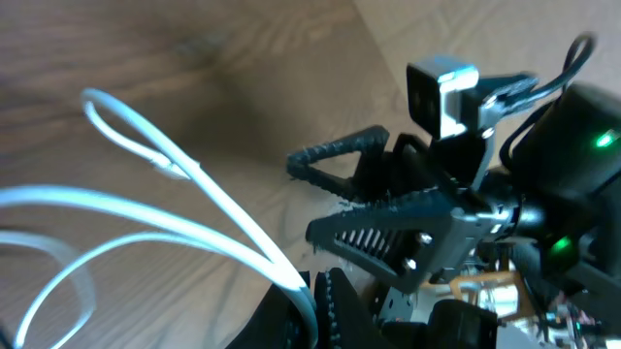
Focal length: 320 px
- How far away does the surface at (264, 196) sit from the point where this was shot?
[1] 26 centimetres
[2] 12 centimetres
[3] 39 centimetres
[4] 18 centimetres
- 3
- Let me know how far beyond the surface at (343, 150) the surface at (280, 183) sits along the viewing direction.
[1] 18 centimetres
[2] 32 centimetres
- 1
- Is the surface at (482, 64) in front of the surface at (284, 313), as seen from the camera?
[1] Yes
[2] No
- 2
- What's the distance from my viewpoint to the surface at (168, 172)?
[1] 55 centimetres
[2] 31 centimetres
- 2
